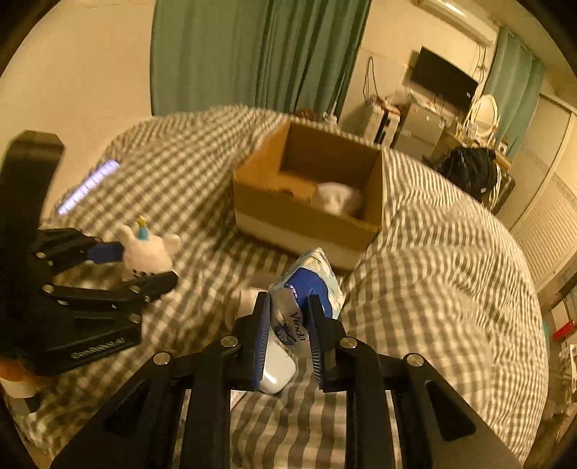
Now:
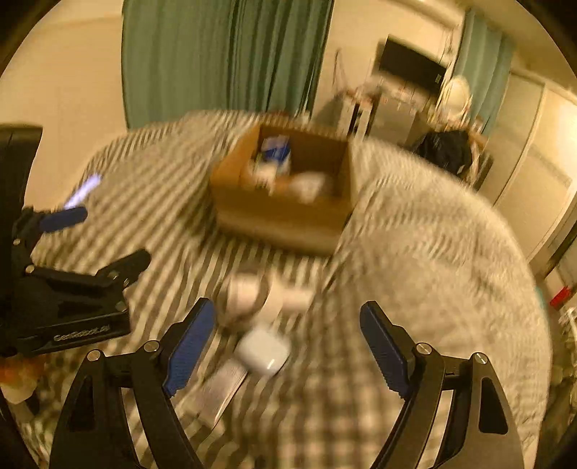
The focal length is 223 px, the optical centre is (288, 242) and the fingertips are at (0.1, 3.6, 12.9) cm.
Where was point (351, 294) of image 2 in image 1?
[366, 319]
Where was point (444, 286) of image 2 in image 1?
[461, 316]
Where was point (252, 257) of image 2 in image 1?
[267, 265]
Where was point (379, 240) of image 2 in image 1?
[401, 260]
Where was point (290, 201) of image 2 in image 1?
[315, 209]
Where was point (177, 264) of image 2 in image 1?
[187, 266]
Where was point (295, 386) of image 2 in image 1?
[297, 411]
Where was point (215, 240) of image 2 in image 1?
[230, 242]
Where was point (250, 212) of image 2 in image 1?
[272, 218]
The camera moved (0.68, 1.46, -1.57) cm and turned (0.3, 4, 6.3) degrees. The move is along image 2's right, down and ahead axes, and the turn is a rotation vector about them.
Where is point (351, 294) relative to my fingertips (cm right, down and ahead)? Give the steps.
In image 1: (366, 319)
Lens distortion: too large to triangulate
Estimated depth ≈ 23.8 cm
Right of the camera ≈ 7.0 cm
Down from the camera ≈ 5.9 cm
From the fingertips = (right, down, depth) - fingertips = (7.0, 5.9, 23.8) - (0.1, 3.6, 12.9) = (6.9, 2.3, 10.9) cm
Between the fingers? no
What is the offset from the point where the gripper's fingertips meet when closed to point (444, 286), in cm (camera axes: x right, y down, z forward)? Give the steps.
In image 1: (461, 316)
Lens distortion: too large to triangulate
Estimated depth ≈ 21.1 cm
Right of the camera ≈ 18.4 cm
Down from the camera ≈ 5.2 cm
From the fingertips = (right, down, depth) - fingertips = (18.4, 5.2, 21.1) - (0.1, 3.6, 12.9) = (18.3, 1.6, 8.2) cm
Between the fingers? no
